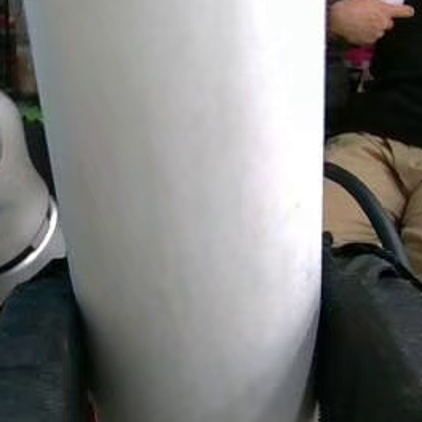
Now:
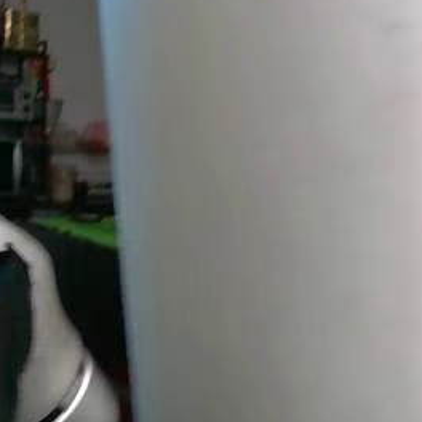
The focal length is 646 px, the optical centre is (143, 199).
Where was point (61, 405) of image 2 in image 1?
[32, 244]
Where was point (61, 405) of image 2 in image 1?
[32, 244]
